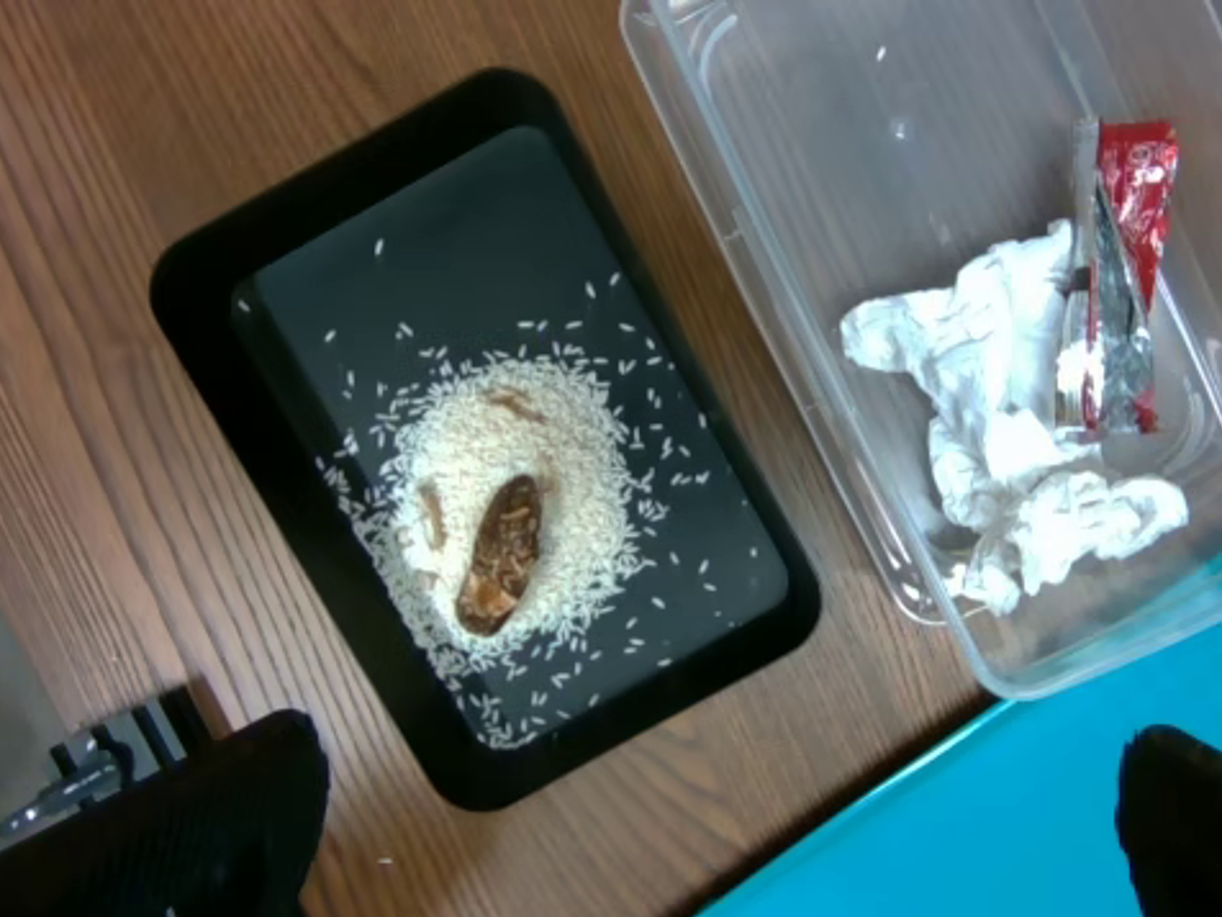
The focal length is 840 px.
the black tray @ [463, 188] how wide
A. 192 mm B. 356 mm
A
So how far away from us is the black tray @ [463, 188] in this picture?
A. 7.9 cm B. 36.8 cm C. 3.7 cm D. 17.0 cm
B
